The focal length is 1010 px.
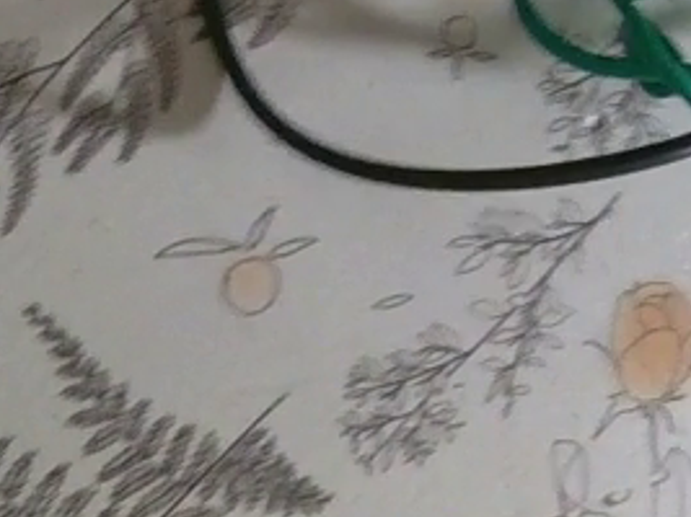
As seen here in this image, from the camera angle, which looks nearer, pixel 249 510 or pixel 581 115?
pixel 249 510

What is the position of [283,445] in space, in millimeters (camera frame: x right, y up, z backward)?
(-9, -27, -142)

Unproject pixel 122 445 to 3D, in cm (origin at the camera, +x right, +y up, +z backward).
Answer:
(-3.0, -2.6, -13.5)

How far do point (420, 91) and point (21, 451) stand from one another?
0.257 ft

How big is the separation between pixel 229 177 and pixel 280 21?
2.5cm

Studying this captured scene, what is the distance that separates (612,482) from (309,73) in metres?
0.08

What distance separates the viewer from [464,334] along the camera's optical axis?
15.2cm

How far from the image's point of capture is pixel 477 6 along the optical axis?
0.16 m

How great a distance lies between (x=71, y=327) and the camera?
13.6 centimetres

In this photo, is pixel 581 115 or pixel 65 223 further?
pixel 581 115

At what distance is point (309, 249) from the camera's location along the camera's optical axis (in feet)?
0.48

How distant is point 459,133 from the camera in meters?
0.16

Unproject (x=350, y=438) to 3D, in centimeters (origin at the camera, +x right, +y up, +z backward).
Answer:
(0.1, -2.6, -14.5)

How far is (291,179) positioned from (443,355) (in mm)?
34

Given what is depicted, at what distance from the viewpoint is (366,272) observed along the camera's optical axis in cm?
14.9

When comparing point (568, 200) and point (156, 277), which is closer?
point (156, 277)

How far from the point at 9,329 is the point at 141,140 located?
3.2cm

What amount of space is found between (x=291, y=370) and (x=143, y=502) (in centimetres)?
2.7

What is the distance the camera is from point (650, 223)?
164mm

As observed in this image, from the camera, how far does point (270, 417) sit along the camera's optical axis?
0.465 ft

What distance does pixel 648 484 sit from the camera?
157 millimetres
